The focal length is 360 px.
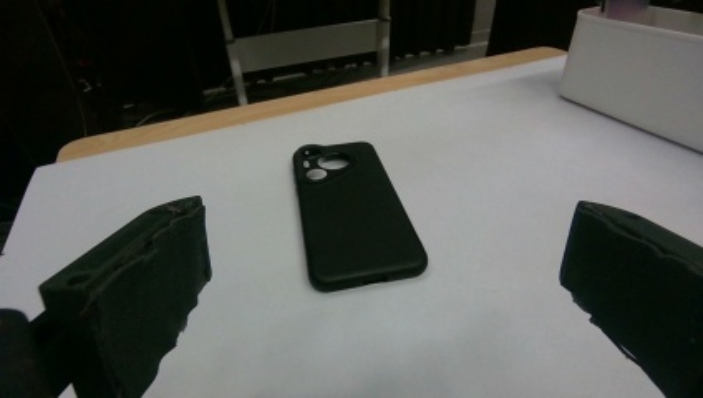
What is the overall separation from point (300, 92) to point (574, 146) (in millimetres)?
1863

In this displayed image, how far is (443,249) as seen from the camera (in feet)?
0.817

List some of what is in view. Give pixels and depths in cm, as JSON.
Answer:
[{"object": "white tray", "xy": [637, 75], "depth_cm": 35.7}, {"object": "black case", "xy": [353, 211], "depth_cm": 26.7}]

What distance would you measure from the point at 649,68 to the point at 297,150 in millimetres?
349

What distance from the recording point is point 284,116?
1.368 feet

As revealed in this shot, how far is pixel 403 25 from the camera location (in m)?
2.330

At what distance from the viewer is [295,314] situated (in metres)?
0.211

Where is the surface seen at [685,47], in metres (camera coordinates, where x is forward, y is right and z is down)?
(0.318, 0.296, -0.135)

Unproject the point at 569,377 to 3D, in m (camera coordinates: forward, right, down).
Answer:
(0.180, 0.110, 0.089)

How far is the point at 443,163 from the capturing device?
333 mm

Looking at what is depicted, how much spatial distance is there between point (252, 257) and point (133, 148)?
216 mm

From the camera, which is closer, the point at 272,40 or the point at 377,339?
the point at 377,339

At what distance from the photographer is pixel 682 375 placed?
61 mm

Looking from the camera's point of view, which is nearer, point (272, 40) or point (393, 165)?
point (393, 165)

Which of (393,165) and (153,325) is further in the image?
(393,165)

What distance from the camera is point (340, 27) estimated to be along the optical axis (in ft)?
5.702

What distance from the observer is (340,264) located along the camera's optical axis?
22.7cm

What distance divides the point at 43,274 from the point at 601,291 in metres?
0.307
